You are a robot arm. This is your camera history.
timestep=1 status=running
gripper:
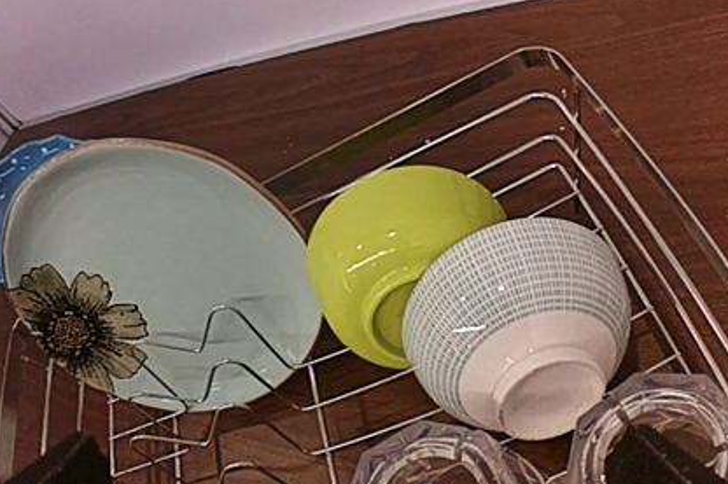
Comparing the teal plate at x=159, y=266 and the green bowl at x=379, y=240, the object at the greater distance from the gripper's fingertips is the teal plate.
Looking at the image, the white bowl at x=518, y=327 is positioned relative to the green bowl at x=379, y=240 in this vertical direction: down.
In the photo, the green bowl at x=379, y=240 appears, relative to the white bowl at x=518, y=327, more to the left.
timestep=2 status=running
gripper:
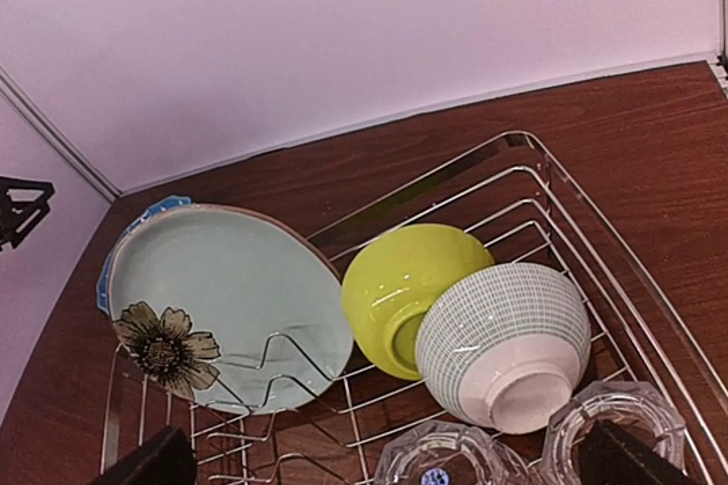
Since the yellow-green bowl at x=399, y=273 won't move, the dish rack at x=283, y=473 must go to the right in the image to meet it.
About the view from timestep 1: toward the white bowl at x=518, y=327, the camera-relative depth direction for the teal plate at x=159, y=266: closer
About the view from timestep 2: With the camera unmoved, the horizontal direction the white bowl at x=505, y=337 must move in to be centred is left.
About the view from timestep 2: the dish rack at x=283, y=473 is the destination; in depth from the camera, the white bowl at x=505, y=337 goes farther
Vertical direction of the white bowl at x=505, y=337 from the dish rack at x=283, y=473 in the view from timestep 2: up
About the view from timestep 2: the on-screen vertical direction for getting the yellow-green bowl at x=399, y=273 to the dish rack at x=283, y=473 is down
